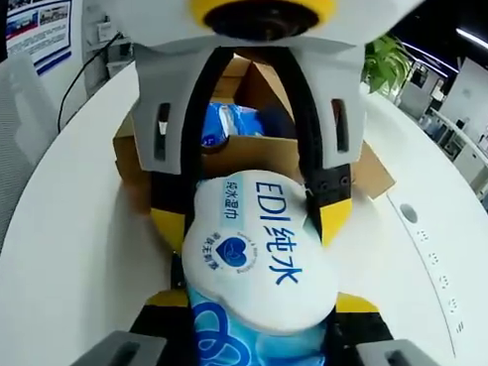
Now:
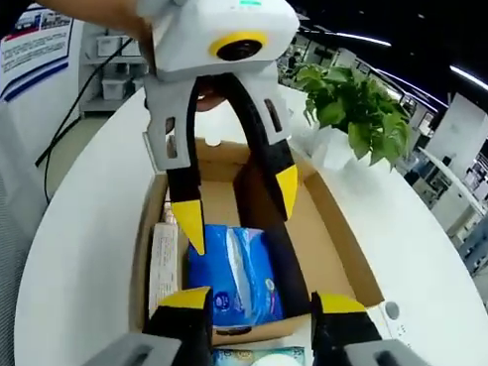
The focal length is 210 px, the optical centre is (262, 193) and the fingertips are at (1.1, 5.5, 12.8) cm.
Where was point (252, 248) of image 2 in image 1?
[245, 118]
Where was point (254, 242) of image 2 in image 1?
[248, 116]
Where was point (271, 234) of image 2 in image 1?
[266, 112]
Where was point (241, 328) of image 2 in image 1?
[219, 145]
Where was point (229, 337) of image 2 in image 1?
[208, 156]
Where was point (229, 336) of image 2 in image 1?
[208, 155]
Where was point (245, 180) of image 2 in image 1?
[246, 85]
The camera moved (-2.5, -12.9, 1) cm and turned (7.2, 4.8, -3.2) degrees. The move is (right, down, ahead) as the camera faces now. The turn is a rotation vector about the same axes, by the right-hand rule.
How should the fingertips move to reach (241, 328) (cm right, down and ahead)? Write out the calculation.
Match in image 1: (219, 145)
Lens distortion: too large to triangulate
Depth by eye ≈ 14.3 cm
Right of the camera ≈ -1.7 cm
Down from the camera ≈ 10.9 cm
Offset = (right, down, depth) − fingertips = (-1.7, 10.9, 14.3) − (1.1, 5.5, 12.8) = (-2.8, 5.4, 1.5) cm
If I closed now, would that point be between the fingertips? no
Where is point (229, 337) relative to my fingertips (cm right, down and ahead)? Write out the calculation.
Match in image 1: (208, 156)
Lens distortion: too large to triangulate
Depth by eye ≈ 14.6 cm
Right of the camera ≈ -2.8 cm
Down from the camera ≈ 12.3 cm
Offset = (right, down, depth) − fingertips = (-2.8, 12.3, 14.6) − (1.1, 5.5, 12.8) = (-3.9, 6.8, 1.8) cm
If I closed now, would that point be between the fingertips? no
